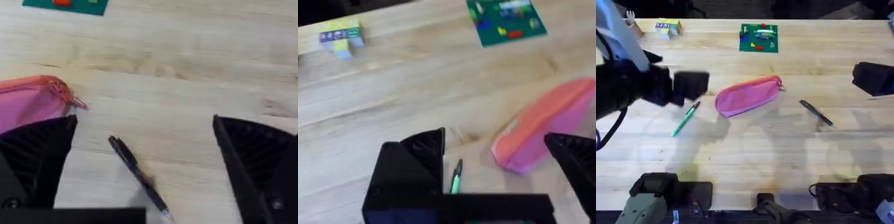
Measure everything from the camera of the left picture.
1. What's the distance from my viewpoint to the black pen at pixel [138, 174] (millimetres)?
Depth: 433 mm.
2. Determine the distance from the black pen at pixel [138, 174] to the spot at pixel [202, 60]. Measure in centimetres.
It comes to 21.2 cm.
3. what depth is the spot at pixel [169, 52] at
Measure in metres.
The camera is 0.510 m from the spot at pixel [169, 52].
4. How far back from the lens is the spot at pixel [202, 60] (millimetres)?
Roughly 502 mm.
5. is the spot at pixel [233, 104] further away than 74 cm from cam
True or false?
false
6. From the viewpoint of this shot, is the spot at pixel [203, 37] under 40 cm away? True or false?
false
